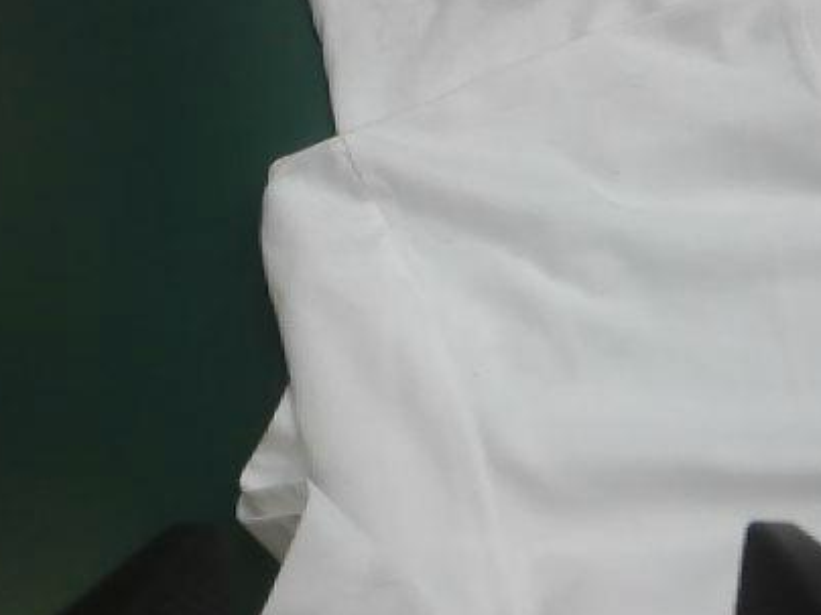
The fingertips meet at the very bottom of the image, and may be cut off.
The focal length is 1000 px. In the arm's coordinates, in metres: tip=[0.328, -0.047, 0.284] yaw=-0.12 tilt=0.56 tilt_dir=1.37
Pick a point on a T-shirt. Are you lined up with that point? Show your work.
T-shirt: at (653, 360)
Going straight down, the gripper lands at: (462, 555)
Error right in the image: about 0.063 m
Error up in the image: about 0.060 m
Image right, in the arm's axes = (cos(yaw), sin(yaw)) = (cos(-0.12), sin(-0.12)) = (0.993, -0.120)
Image up, in the arm's axes = (-sin(yaw), cos(yaw)) = (0.120, 0.993)
Move = error right * image right + error up * image up = 0.063 * (0.993, -0.120) + 0.060 * (0.120, 0.993) = (0.070, 0.052) m
Target = tip + move = (0.328, -0.047) + (0.070, 0.052) = (0.398, 0.005) m
Distance to move = sqrt(0.070^2 + 0.052^2) = 0.087 m
Lined up (within 0.02 m)? 0.087 >= 0.02, so no
